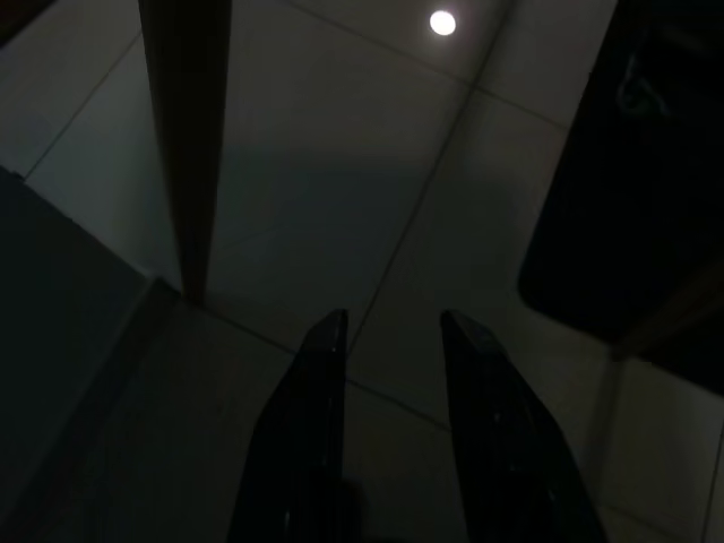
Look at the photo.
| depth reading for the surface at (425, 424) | 0.663 meters. |
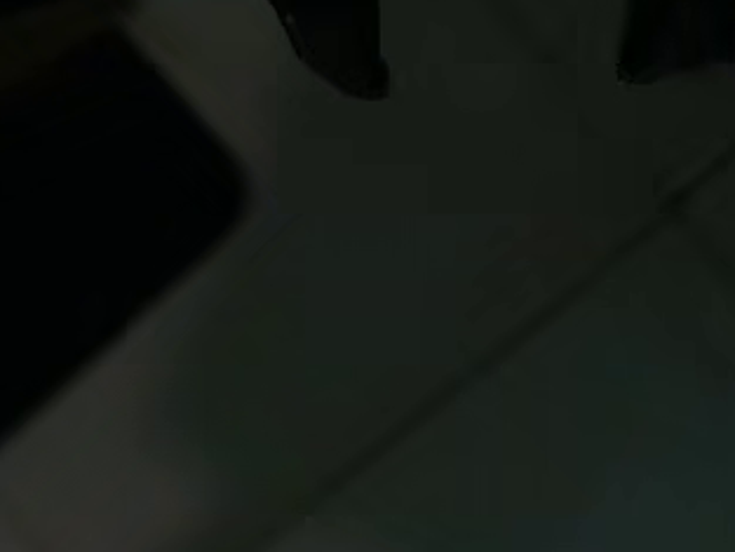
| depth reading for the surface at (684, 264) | 0.675 meters. |
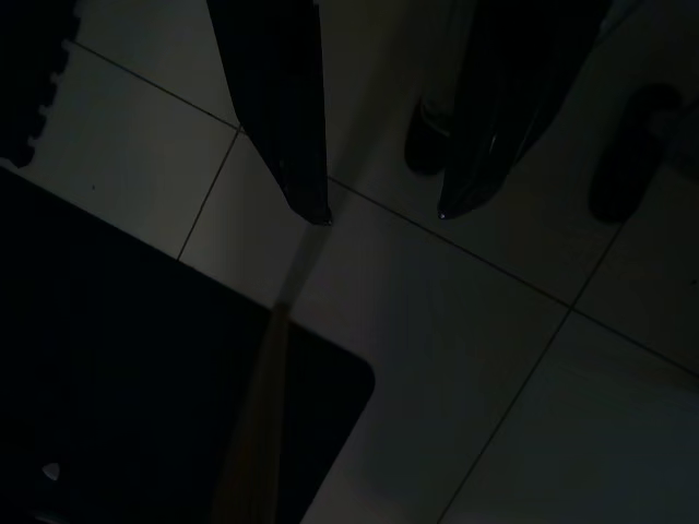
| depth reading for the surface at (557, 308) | 0.675 meters. |
